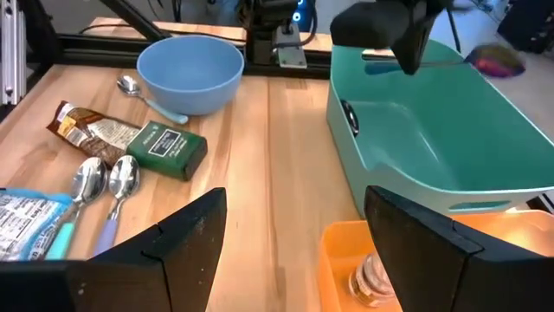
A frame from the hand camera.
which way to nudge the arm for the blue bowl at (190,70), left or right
left
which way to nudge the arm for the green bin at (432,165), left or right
right
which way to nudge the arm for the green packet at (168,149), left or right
left
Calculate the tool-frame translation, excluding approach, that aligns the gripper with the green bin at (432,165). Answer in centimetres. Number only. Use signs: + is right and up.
(+21.8, -10.3)
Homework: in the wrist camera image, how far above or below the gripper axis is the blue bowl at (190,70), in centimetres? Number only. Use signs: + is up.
+2.2
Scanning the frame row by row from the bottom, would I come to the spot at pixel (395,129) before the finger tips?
no
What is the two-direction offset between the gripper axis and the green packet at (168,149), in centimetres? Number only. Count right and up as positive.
(-14.4, -6.1)
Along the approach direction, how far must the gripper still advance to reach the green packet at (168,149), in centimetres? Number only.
23.2
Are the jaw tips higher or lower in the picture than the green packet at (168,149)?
lower
